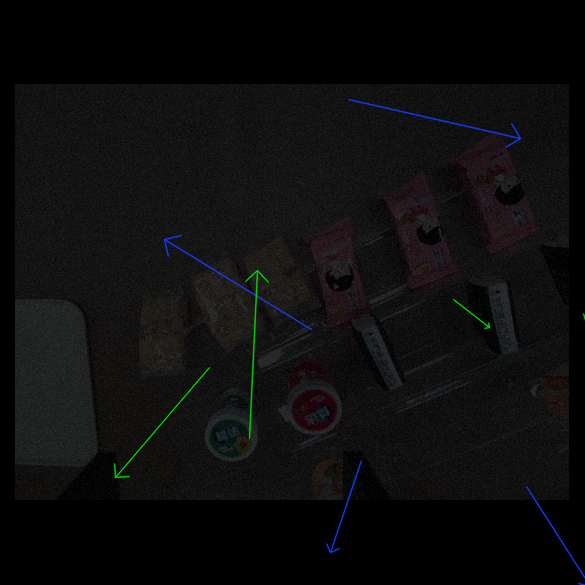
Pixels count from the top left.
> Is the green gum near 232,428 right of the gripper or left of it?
Left
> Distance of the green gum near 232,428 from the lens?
394 millimetres
